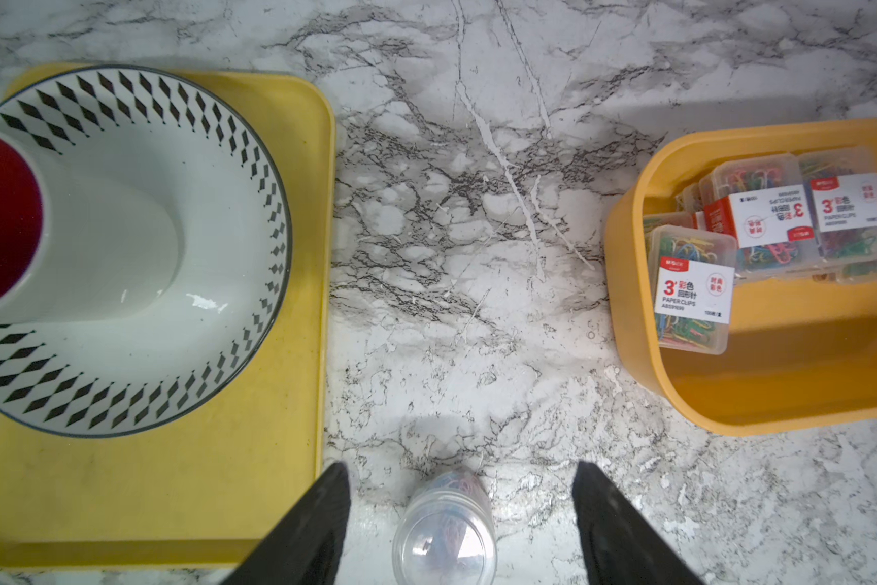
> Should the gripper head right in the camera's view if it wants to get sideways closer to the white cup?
No.
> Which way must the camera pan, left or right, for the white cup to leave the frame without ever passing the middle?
Right.
